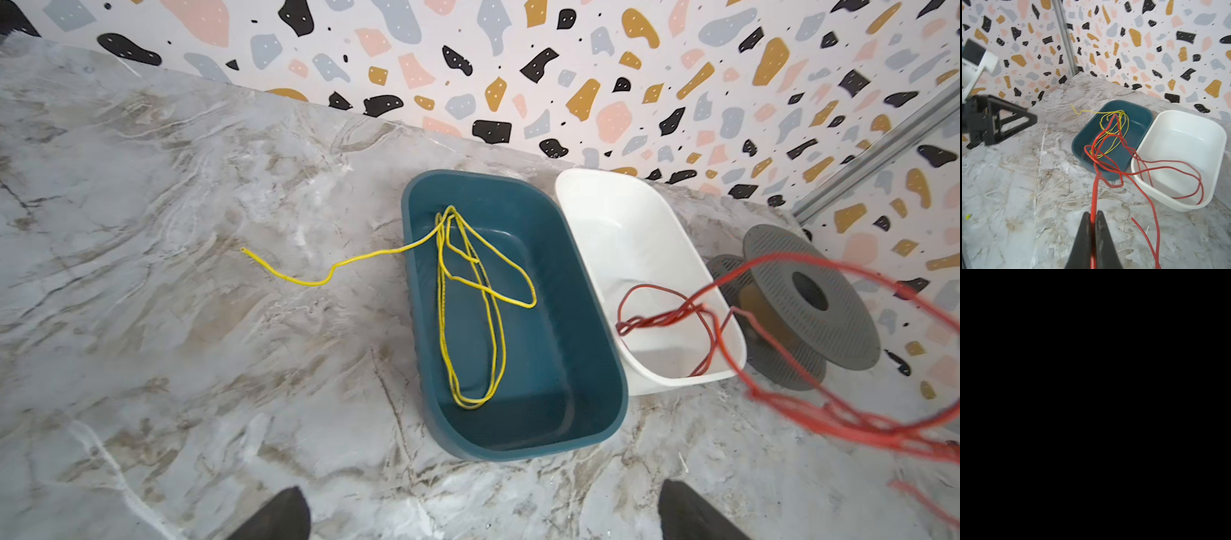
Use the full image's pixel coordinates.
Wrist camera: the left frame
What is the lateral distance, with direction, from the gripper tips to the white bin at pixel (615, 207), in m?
right: 0.174

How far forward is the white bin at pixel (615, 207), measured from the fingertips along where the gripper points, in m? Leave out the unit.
0.414

